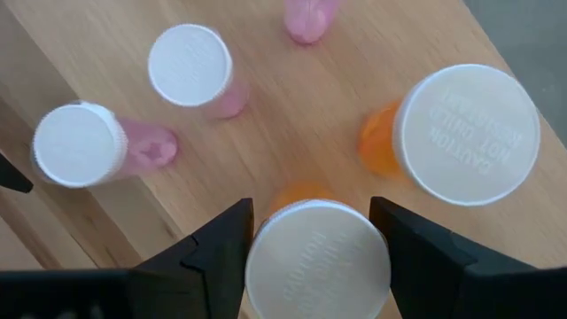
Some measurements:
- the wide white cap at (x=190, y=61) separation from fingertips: 3 inches
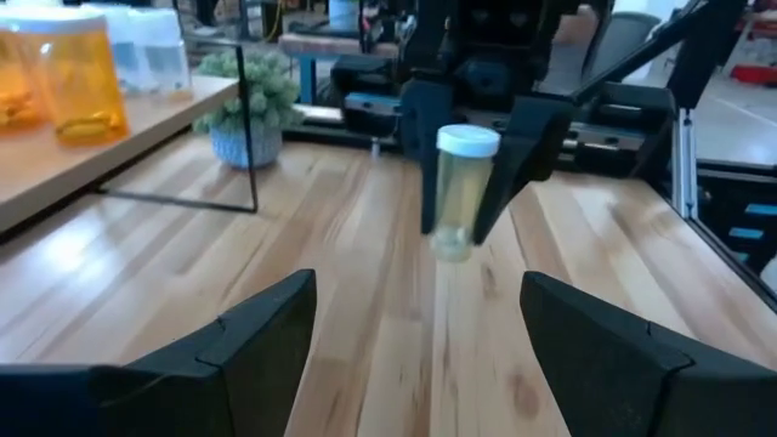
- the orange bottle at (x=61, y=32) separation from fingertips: 9 inches
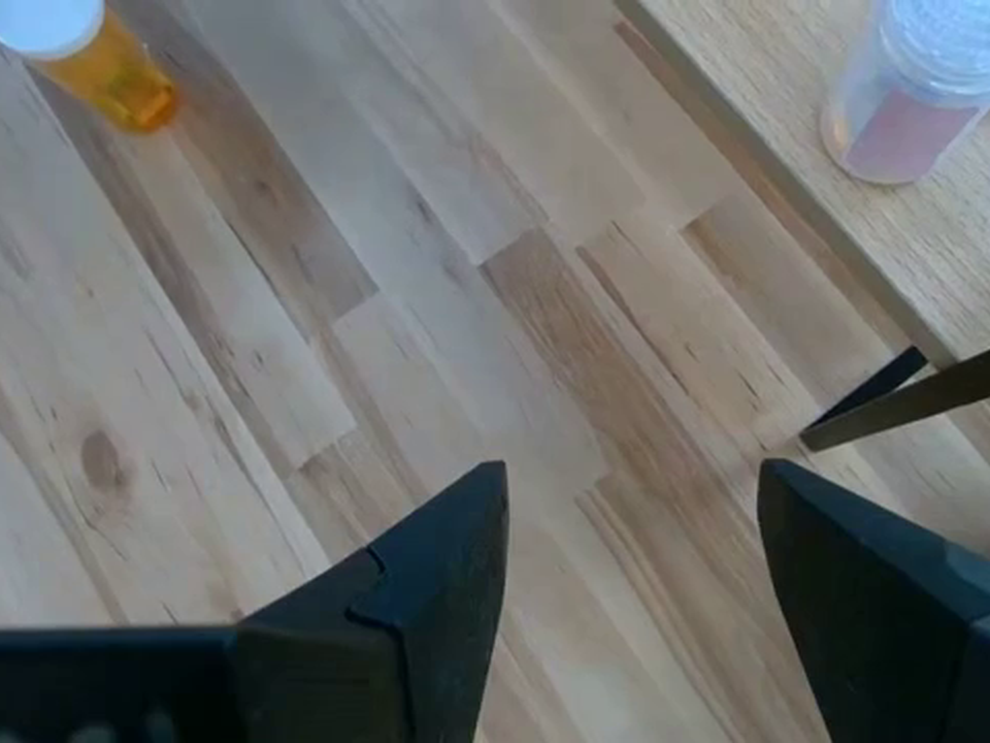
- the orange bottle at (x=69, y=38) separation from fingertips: 13 inches
